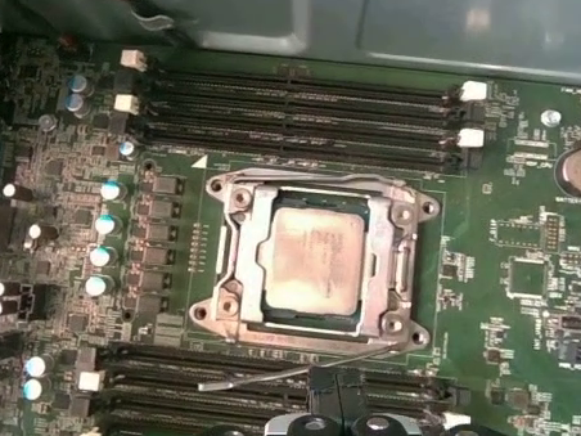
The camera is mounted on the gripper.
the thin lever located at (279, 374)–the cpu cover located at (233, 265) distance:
5 cm
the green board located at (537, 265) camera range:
22 cm
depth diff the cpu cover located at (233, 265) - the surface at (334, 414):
9 cm
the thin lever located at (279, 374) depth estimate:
22 cm
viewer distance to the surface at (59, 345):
23 cm
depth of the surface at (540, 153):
22 cm
